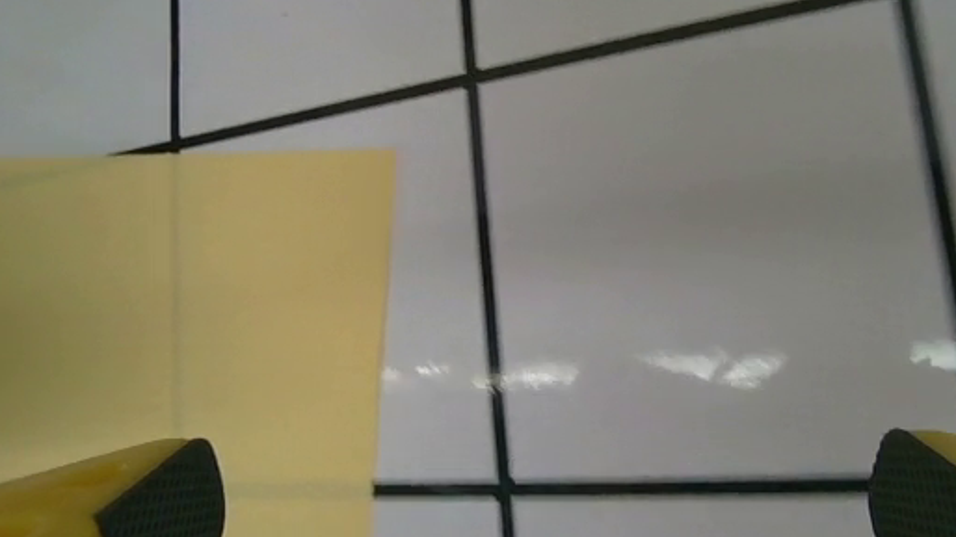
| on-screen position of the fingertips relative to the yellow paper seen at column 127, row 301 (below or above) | Below. |
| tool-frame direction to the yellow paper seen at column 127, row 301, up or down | Down. |
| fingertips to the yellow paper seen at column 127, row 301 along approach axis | 0.115m. |
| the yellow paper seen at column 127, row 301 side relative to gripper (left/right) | Left. |
